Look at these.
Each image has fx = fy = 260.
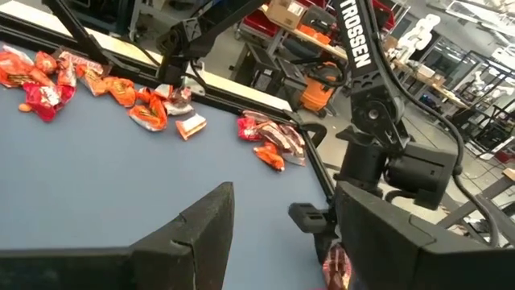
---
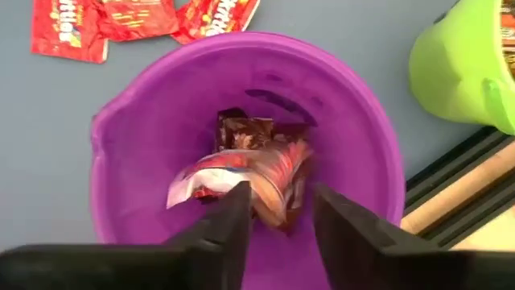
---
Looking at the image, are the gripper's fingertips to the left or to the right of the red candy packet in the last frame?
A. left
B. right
B. right
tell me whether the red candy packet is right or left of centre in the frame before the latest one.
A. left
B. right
A. left
